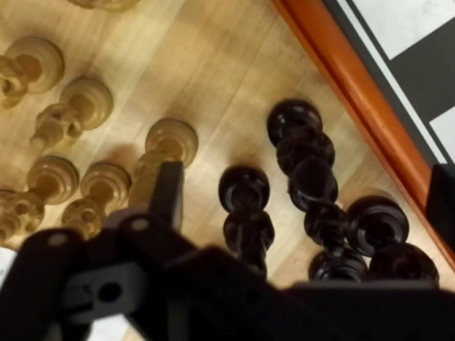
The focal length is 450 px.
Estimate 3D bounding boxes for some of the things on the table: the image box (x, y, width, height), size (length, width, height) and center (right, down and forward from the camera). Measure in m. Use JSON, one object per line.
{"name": "black chess piece", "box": [267, 99, 71, 113], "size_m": [0.058, 0.027, 0.086], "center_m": [0.033, 0.004, 0.216]}
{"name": "light wooden chess piece", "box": [30, 79, 83, 72], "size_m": [0.025, 0.020, 0.063], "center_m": [-0.074, -0.030, 0.219]}

